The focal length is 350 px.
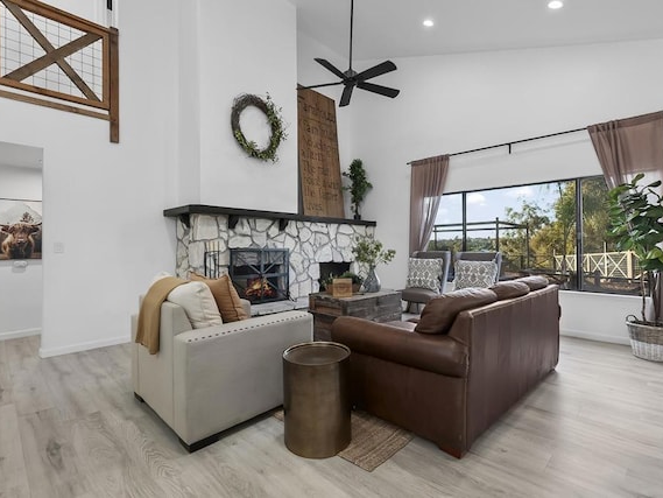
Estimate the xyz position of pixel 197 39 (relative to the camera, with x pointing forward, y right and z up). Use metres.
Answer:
(4.20, -1.60, 2.51)

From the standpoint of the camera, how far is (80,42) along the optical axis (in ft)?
13.0

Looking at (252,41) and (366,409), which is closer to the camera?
(366,409)

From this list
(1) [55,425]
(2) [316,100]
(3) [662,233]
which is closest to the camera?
(1) [55,425]

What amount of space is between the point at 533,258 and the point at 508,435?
3.41 meters

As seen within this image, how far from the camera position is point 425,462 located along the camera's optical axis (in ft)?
5.95

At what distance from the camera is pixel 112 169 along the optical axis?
413cm

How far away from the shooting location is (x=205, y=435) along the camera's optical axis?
197cm

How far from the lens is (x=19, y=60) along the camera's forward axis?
373 cm

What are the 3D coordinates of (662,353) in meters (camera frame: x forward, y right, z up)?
(3.29, 3.23, -1.02)

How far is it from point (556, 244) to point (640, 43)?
7.96 feet

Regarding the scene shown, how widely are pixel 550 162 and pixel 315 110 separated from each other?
386 centimetres

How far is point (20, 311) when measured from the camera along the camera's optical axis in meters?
4.46

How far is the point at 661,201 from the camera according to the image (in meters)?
3.39

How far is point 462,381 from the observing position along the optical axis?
1.77 m

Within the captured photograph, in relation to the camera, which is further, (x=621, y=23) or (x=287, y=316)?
(x=621, y=23)

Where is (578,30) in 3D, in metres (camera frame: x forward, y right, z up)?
(3.89, 2.83, 2.49)

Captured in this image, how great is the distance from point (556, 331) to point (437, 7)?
382cm

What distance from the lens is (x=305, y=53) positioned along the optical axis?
6056mm

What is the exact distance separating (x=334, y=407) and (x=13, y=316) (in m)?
4.73

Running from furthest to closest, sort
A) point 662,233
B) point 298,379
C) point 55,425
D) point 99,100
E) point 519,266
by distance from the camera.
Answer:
1. point 519,266
2. point 99,100
3. point 662,233
4. point 55,425
5. point 298,379

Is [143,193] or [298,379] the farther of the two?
[143,193]

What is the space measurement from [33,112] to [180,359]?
11.3 ft
